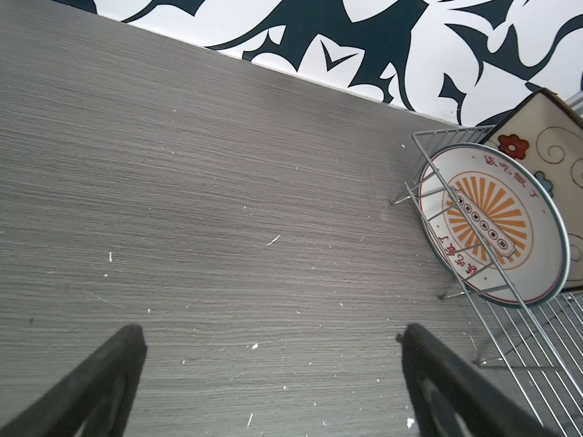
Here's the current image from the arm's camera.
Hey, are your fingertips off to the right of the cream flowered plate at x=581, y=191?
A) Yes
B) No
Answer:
B)
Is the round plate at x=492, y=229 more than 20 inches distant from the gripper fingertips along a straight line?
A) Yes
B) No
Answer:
B)
